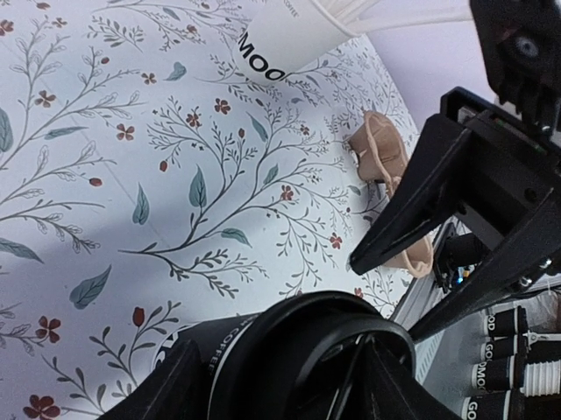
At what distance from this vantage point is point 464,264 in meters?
0.483

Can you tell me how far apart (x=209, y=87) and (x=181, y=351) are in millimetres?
222

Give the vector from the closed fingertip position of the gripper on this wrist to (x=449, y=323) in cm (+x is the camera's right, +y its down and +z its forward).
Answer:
(6.6, -0.6, 0.4)

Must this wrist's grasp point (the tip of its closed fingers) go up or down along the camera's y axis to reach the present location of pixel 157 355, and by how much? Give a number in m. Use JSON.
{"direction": "down", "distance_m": 0.037}

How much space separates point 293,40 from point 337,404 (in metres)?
0.255

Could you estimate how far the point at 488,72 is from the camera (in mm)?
78

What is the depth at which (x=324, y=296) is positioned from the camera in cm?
10.0

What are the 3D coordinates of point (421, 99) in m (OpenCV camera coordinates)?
(0.355, -0.265, 0.653)

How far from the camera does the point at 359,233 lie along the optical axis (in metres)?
0.330

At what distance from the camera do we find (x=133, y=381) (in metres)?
0.137

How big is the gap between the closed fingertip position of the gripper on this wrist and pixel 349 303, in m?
0.033

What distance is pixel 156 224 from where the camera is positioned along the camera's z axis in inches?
7.05

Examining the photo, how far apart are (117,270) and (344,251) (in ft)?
0.718

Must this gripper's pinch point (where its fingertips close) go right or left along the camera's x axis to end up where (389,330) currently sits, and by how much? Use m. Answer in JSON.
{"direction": "right", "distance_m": 0.038}

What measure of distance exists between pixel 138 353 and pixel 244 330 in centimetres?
10.5

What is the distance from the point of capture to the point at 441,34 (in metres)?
0.559

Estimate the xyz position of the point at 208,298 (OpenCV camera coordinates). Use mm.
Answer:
(-46, 62, 188)

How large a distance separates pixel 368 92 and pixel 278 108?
0.271m

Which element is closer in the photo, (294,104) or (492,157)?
(492,157)

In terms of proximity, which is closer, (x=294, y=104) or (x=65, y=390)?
(x=65, y=390)

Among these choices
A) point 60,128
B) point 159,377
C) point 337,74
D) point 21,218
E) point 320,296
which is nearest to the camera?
point 159,377

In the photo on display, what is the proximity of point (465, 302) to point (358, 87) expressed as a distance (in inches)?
17.57

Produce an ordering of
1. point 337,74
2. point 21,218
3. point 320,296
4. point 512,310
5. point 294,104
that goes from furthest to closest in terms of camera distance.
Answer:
point 512,310
point 337,74
point 294,104
point 21,218
point 320,296

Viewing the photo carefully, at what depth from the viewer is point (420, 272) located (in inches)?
12.34

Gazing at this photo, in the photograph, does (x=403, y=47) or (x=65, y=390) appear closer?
(x=65, y=390)

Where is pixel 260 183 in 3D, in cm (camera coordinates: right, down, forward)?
(-1.4, -1.9, 25.0)

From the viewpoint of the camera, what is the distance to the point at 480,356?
1.860 feet
